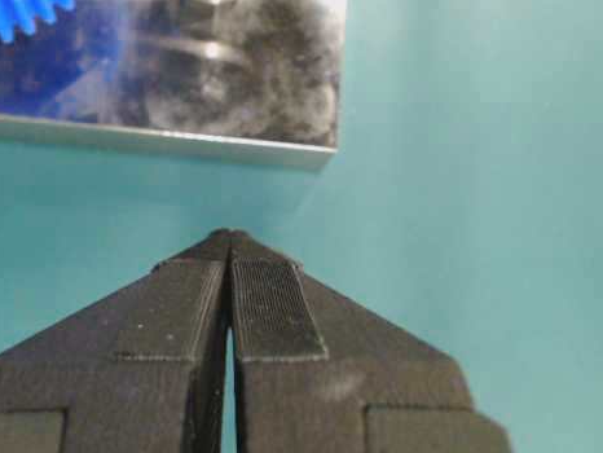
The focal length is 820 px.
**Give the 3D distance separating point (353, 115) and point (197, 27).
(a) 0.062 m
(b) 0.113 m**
a

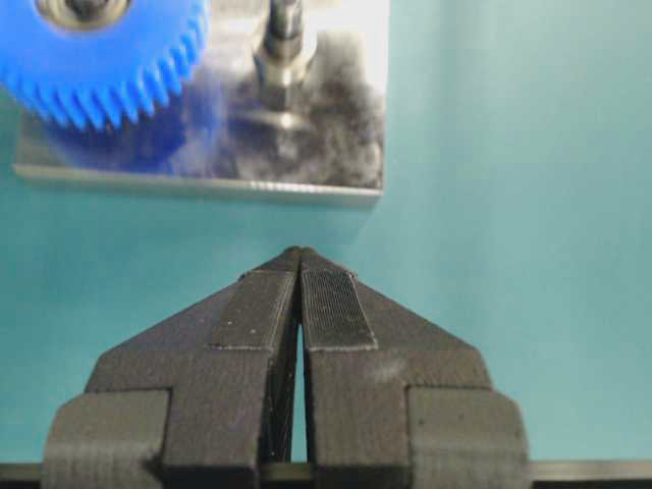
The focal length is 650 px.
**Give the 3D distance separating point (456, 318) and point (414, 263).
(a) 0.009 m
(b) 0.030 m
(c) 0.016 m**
b

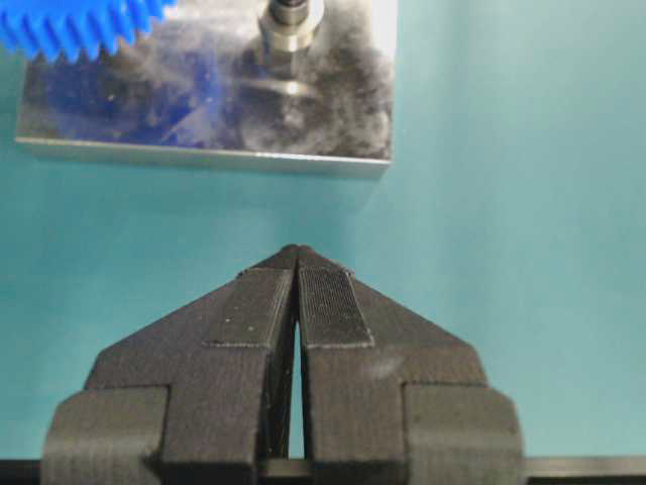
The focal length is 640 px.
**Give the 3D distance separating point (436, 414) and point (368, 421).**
0.008 m

